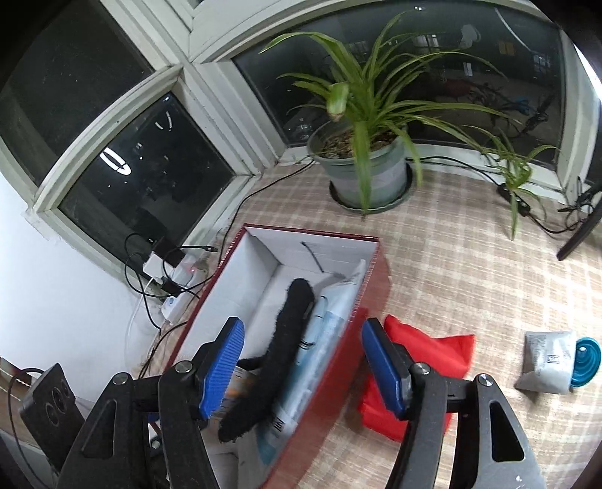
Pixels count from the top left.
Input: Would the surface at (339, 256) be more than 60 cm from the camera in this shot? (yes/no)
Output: No.
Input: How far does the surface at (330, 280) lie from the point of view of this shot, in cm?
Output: 32.4 cm.
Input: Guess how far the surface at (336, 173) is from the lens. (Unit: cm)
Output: 30.9 cm.
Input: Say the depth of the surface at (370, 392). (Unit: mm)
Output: 197 mm.
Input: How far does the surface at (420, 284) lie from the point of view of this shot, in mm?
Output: 264 mm.
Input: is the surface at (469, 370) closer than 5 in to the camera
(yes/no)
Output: No.
